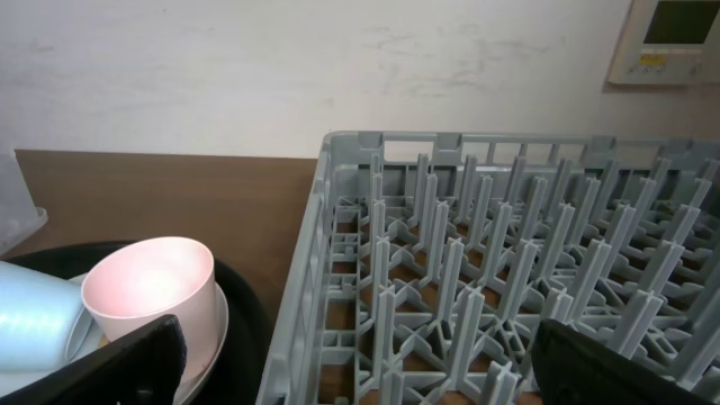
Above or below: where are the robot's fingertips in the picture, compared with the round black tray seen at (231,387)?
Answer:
above
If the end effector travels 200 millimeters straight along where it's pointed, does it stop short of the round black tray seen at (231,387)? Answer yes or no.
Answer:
no
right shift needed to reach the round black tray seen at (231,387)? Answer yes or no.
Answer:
no
